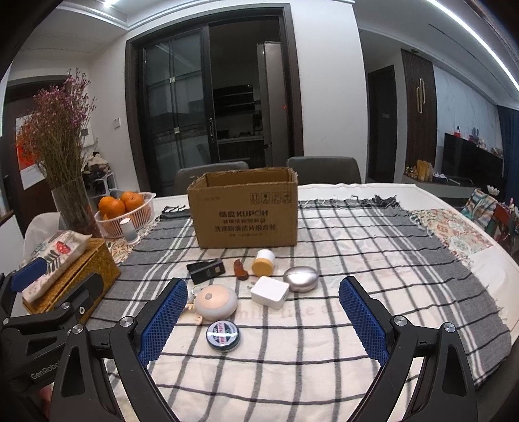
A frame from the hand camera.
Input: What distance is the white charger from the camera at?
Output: It's 30.7 cm away.
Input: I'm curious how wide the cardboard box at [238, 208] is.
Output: I'd say 22.8 cm.
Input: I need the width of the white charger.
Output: I'd say 5.8 cm.
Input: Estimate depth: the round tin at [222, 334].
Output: About 24.3 cm from the camera.
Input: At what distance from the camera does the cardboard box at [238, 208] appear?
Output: Estimated at 40.6 cm.
